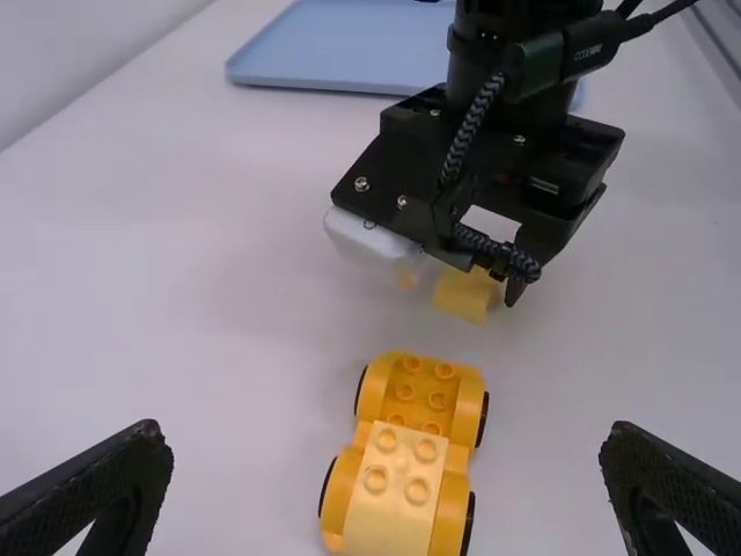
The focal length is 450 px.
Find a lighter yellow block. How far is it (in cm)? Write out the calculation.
Position in the image: (396, 492)
Edges: (355, 486), (437, 502)
Size in pixels = √((437 − 355)² + (502 − 486)²) = 84 px
Physical size ≈ 3.1 cm
Depth = focal length × physical size / size in pixels = 450 × 3.1 / 84 = 16.6 cm
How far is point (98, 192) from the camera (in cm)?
36.1
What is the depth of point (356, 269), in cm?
29.9
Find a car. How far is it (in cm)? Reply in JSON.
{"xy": [434, 397], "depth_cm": 21.4}
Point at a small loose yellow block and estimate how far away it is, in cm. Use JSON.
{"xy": [463, 295], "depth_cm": 26.1}
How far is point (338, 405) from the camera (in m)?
0.23
